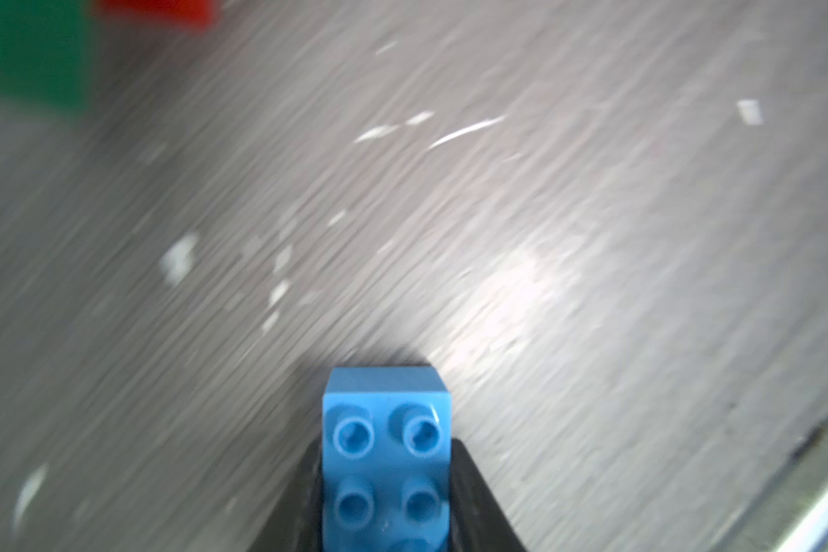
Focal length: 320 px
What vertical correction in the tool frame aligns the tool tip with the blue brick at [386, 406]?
About 0.028 m up.

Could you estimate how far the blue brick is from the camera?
Around 0.077 m.

